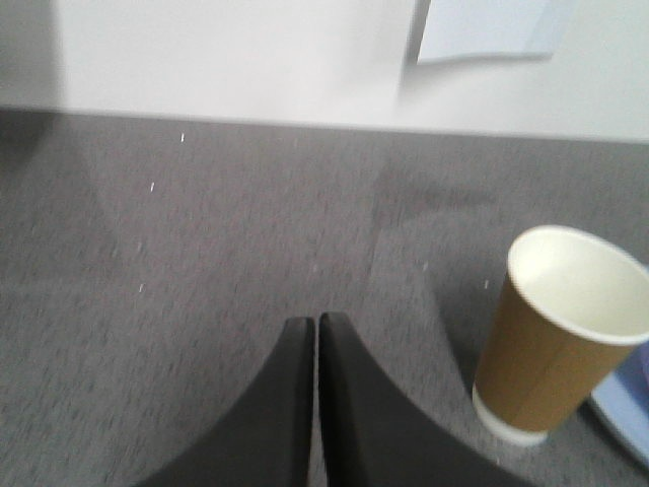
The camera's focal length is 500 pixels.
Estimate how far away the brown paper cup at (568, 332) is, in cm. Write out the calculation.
True span ≈ 14.6 cm
Endpoints: (539, 441), (594, 237)
Span in the image = √((594 − 539)² + (441 − 237)²) = 211 px
Distance from the camera = focal length × true span ÷ span in the image = 500 × 14.6 ÷ 211 = 34.6 cm
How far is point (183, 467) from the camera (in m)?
0.062
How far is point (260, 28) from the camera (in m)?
0.608
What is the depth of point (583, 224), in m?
0.565
